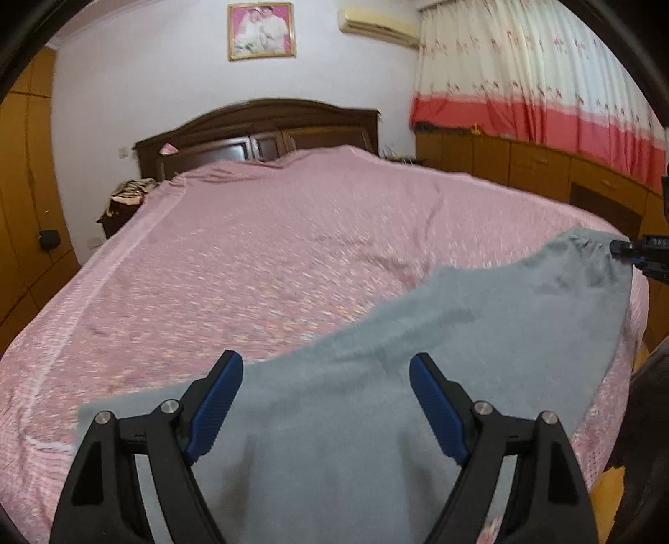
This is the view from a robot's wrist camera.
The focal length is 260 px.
The dark wooden headboard at pixel column 259, row 126 is how far from the camera? Answer in millimetres. Digits only.
Answer: 1712
depth check: the pink bedspread at pixel column 272, row 260 vs the cluttered nightstand at pixel column 126, row 197, which is farther
Answer: cluttered nightstand
At what distance from the camera does point column 454, row 230 appear? Answer in millimetres. Digits only.
Answer: 384
Does point column 274, row 295 appear deeper in the image than point column 366, row 242? Yes or no?
Answer: no
what is distance of point column 499, row 198 to the camera
Answer in millimetres. Digits only.
Answer: 588
How far would I have to move to get from the cluttered nightstand at pixel column 126, row 197 to point column 274, row 295 in a straight line? Answer in millimetres. Digits only.
Answer: 1707
Would you say point column 409, row 73 lies more than 4000 millimetres from where the camera is? Yes or no?
Answer: no
Do you think point column 185, row 364 or point column 268, row 107 is closer to the camera?
Answer: point column 185, row 364
